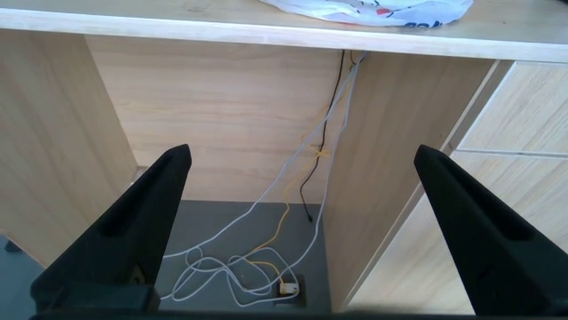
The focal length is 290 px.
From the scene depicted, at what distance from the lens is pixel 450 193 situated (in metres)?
0.11

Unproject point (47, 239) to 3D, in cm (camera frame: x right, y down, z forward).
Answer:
(-48.3, 14.3, 58.6)

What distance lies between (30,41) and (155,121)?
35.5cm

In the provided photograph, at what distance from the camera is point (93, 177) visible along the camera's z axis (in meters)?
0.73

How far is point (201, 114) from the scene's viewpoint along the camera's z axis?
827mm

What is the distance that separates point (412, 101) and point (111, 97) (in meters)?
0.74

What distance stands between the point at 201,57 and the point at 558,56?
0.65m

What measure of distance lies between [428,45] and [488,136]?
0.17 meters

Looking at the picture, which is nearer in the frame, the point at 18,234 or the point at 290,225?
the point at 18,234

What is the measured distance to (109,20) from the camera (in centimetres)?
25.9

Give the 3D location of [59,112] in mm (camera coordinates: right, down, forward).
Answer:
(-461, -117, 587)

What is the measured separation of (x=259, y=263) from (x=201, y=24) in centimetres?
88.5

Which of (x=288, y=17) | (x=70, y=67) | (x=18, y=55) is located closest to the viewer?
(x=288, y=17)

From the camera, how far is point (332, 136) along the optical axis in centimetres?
90.3

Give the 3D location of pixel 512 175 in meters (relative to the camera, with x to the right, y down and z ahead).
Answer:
(0.347, 0.009, 0.433)

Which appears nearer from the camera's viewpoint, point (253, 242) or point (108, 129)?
point (108, 129)

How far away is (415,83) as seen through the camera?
465 millimetres

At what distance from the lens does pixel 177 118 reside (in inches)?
32.88

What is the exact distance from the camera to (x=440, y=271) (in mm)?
652

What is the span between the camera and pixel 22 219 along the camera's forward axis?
521mm

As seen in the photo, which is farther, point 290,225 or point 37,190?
point 290,225

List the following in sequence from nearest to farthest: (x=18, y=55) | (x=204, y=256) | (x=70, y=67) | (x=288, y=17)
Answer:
(x=288, y=17) → (x=18, y=55) → (x=70, y=67) → (x=204, y=256)

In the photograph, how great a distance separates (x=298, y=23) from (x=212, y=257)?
906mm
